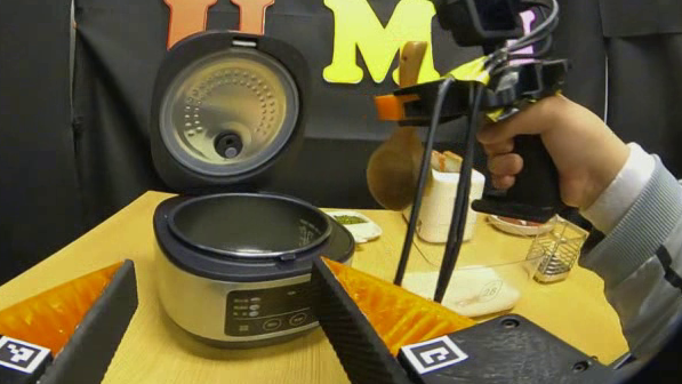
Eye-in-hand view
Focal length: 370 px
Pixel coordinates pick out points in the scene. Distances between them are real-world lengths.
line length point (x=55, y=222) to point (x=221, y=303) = 89.8 centimetres
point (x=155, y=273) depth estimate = 50.7 centimetres
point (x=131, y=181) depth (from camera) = 96.0 centimetres
